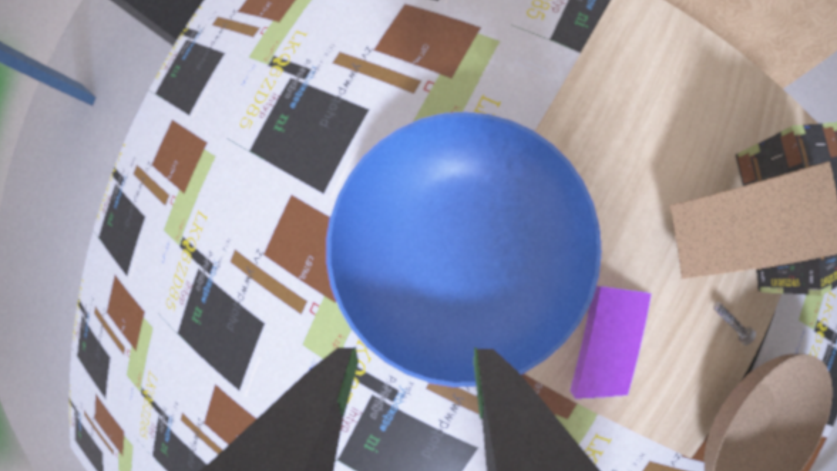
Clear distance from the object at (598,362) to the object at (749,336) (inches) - 2 inches
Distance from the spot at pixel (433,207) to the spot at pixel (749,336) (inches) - 11 inches
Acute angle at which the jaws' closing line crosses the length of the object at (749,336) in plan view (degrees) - 40 deg
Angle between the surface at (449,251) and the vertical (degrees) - 90 deg
